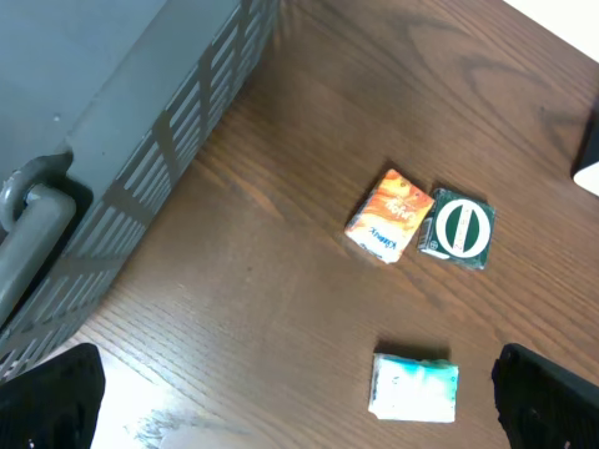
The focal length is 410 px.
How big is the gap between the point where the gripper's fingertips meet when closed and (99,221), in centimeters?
13.7

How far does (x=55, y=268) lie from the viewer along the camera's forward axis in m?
0.172

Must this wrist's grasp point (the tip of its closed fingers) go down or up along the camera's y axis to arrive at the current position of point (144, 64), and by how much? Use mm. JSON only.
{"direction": "up", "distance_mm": 105}

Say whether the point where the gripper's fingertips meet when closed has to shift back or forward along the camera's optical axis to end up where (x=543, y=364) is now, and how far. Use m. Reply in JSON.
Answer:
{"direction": "back", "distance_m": 0.017}

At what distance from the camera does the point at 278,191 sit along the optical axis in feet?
1.274

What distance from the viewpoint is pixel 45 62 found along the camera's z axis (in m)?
0.363

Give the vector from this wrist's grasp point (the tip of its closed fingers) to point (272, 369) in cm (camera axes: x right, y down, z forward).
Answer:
(-2.3, 9.8, 27.1)

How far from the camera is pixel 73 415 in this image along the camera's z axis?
0.286 feet

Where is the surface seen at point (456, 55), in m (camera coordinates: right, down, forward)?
(0.171, -0.185, 0.443)

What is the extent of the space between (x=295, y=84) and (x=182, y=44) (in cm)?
23.7

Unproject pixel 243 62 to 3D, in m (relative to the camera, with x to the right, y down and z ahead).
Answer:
(-0.042, -0.121, 0.303)

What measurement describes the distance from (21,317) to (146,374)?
203mm

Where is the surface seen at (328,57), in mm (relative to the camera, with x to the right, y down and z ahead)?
(30, -171, 416)

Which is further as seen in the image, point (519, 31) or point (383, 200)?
point (519, 31)

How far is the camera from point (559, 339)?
42.0cm

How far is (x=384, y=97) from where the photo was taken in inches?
16.59

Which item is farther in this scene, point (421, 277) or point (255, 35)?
point (421, 277)

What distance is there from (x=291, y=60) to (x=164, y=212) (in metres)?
0.197

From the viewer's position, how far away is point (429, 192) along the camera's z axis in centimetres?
41.6

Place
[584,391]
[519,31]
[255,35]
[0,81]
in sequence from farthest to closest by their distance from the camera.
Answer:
[519,31]
[0,81]
[255,35]
[584,391]

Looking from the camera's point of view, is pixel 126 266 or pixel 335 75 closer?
pixel 126 266

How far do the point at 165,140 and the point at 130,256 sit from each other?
7.06 inches

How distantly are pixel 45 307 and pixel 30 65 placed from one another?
0.277 meters

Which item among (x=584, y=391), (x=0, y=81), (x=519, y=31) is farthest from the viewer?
(x=519, y=31)

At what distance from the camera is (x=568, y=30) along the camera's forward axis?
0.462 meters

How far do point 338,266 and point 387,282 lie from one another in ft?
0.168

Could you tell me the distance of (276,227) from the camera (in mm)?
383
